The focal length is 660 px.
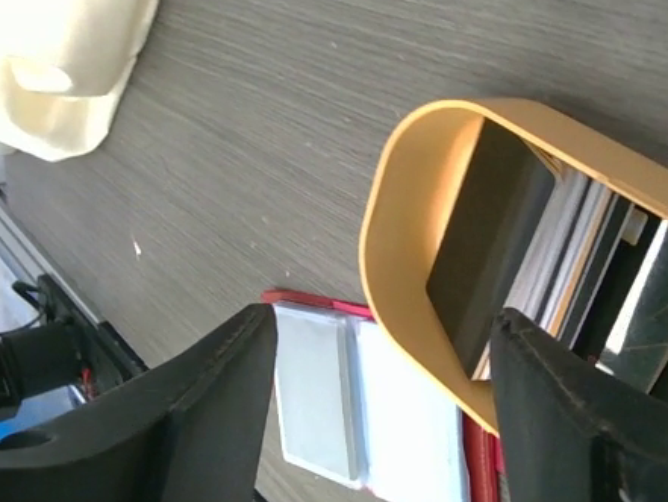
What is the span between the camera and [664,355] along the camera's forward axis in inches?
7.55

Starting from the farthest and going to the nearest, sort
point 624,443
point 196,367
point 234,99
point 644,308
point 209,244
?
point 209,244, point 234,99, point 644,308, point 196,367, point 624,443

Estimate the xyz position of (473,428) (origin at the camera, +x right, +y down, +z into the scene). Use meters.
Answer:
(0.060, 0.076, 0.278)

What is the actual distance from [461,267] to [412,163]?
0.04 metres

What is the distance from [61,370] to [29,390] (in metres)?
0.03

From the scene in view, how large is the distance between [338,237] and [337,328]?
1.79 inches

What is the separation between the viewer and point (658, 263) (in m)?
0.19

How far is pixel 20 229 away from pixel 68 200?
17.2 cm

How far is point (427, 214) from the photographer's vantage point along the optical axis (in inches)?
10.29

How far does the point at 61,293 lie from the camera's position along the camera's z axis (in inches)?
26.96

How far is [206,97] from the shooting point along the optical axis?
1.325 ft

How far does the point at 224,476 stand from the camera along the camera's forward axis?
0.11 m

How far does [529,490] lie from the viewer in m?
0.11

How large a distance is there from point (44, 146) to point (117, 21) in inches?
6.26

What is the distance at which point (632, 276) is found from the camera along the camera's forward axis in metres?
0.19

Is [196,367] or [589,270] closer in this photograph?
[196,367]

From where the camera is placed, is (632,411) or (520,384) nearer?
(632,411)

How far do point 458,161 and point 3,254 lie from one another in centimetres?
72.7

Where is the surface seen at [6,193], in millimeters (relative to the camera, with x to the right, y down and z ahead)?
(-366, -65, 770)

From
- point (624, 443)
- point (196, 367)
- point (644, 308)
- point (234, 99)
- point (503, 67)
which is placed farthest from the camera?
point (234, 99)

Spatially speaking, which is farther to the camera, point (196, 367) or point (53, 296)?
point (53, 296)

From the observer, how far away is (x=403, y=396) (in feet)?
1.00

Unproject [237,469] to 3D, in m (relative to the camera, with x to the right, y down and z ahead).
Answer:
(-0.016, 0.038, 0.116)
